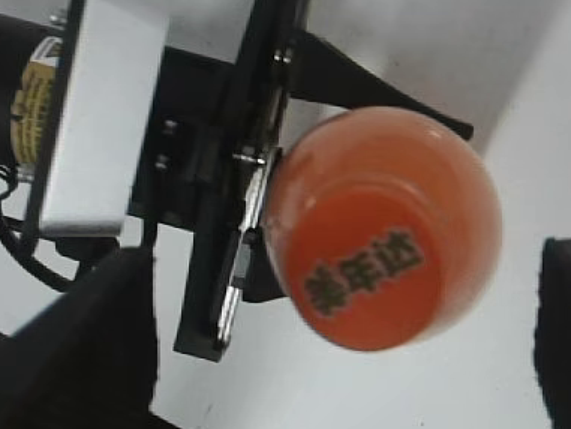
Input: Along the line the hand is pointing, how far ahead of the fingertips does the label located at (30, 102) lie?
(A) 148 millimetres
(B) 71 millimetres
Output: (A) 148 millimetres
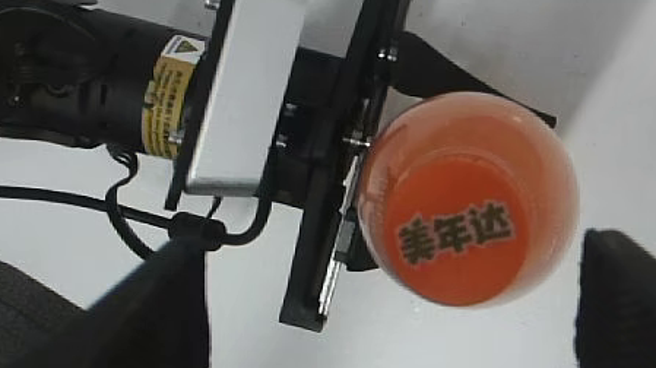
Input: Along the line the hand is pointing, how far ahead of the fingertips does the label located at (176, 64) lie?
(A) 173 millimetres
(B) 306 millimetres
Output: (A) 173 millimetres
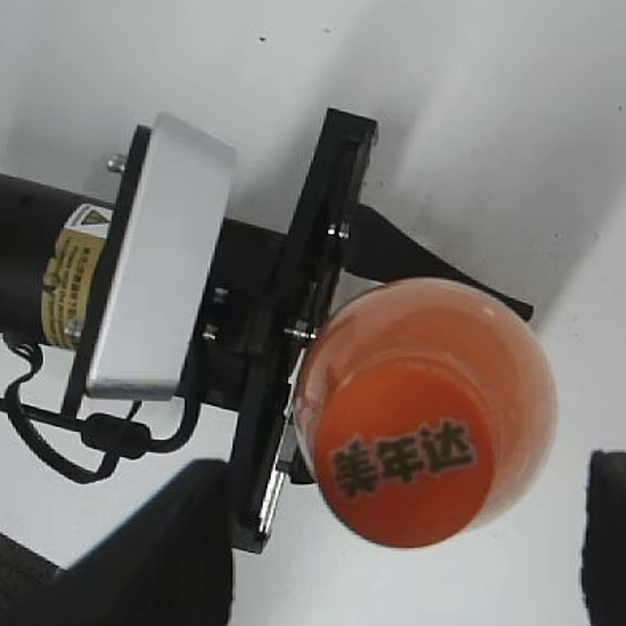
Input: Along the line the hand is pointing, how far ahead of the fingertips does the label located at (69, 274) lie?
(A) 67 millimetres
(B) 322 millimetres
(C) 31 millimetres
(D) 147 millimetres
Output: (D) 147 millimetres
